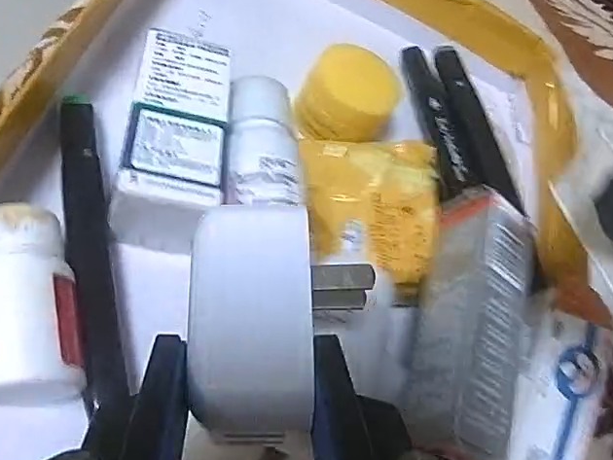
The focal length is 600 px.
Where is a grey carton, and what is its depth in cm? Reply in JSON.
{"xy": [474, 333], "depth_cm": 17.4}
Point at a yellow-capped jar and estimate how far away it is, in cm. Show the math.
Pixel: (346, 92)
Edge pixels: (306, 77), (390, 117)
Apparent span = sqrt((390 - 306)^2 + (117 - 77)^2) = 93 px
Physical span: about 3.9 cm
Depth = focal length * physical span / apparent span = 600 * 3.9 / 93 = 25.2 cm
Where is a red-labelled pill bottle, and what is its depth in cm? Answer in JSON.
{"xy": [18, 307], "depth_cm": 15.7}
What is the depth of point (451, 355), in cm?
17.4
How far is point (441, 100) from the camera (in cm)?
28.0
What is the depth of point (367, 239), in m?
0.213
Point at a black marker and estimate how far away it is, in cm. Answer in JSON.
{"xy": [85, 235], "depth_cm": 19.5}
